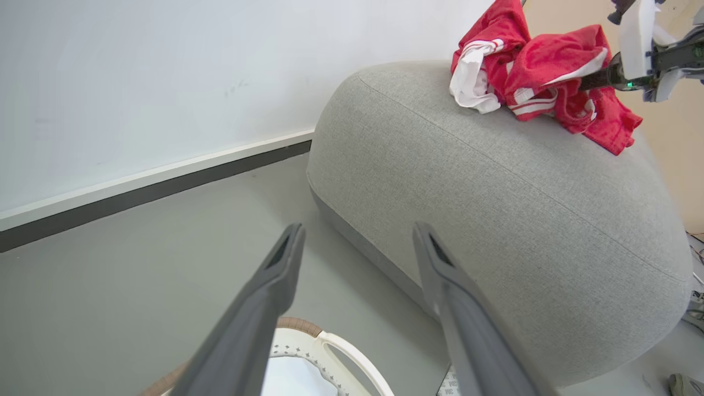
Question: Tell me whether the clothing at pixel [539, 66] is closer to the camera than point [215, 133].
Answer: Yes

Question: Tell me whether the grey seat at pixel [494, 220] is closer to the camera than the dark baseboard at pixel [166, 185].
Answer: Yes

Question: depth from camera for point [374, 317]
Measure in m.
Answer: 0.487 m

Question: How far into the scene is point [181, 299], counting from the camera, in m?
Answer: 0.414 m

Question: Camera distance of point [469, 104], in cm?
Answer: 34.8 cm

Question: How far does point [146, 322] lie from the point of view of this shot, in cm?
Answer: 37.7 cm

